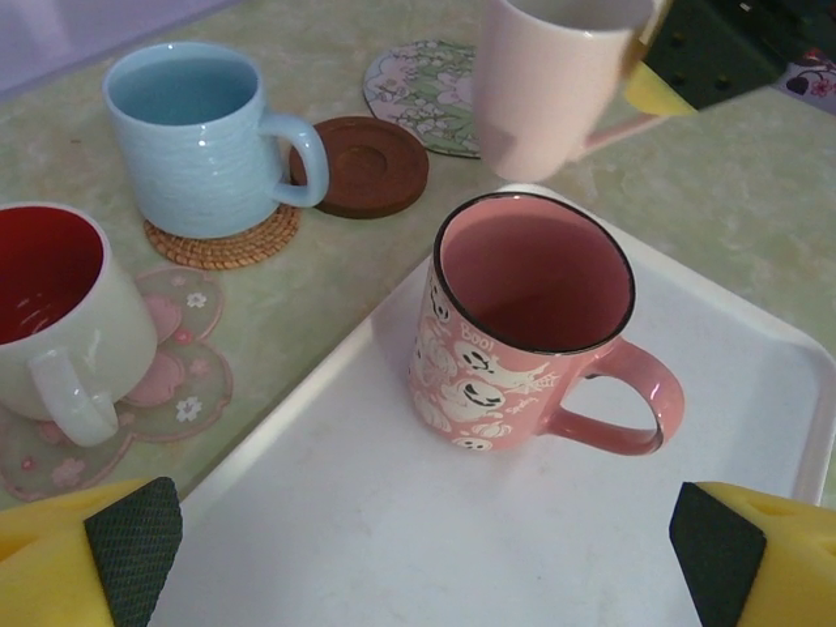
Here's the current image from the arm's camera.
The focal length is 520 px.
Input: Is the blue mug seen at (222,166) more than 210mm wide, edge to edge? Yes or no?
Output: no
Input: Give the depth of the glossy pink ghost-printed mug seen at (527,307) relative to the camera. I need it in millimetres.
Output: approximately 284mm
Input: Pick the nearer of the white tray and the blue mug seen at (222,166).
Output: the white tray
